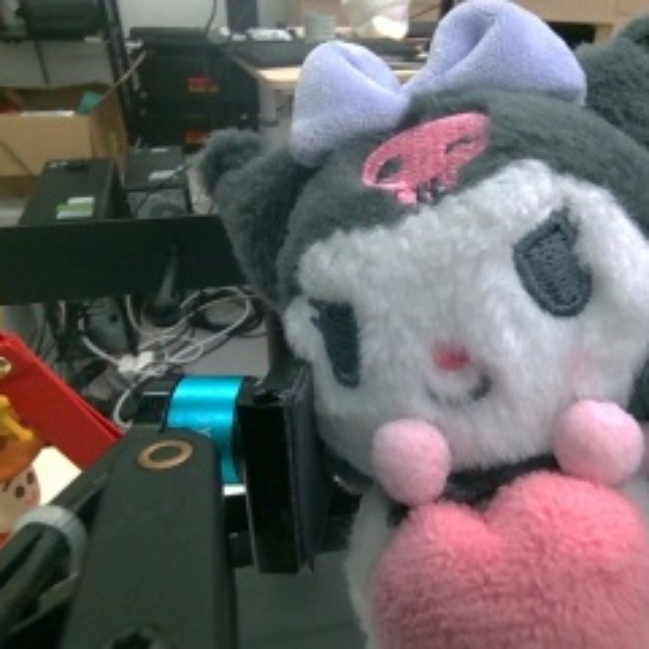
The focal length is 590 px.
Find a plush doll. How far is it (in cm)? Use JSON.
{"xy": [455, 228], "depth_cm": 7.5}
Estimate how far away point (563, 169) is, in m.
0.077
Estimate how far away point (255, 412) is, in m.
0.075
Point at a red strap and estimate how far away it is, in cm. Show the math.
Position in the image: (68, 425)
Opposite edges: (16, 409), (51, 371)
Size in pixels = √((51 − 16)² + (409 − 371)²) = 52 px
Actual size ≈ 1.7 cm
Depth = focal length × actual size ÷ size in pixels = 590 × 1.7 ÷ 52 = 19.3 cm
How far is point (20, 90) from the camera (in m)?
2.205
